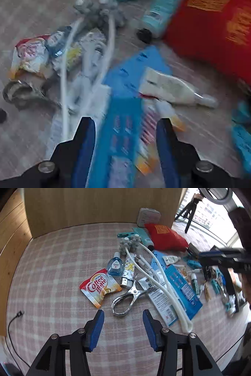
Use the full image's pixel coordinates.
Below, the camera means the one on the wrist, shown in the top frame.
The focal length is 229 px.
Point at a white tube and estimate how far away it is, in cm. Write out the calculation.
Position in the image: (173, 92)
Edges: (141, 80), (216, 107)
Span in pixels = √((216 − 141)² + (107 − 80)²) = 80 px
Real span ≈ 7.0 cm
Depth = focal length × real span / span in pixels = 229 × 7.0 / 80 = 20.0 cm
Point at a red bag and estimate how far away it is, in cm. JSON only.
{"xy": [232, 25], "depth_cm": 16.3}
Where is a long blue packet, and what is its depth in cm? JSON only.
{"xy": [121, 151], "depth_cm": 18.1}
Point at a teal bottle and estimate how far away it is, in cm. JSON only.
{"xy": [161, 6], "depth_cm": 22.3}
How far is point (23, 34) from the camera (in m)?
0.294
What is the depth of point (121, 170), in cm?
17.4
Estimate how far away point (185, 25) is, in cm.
19.7
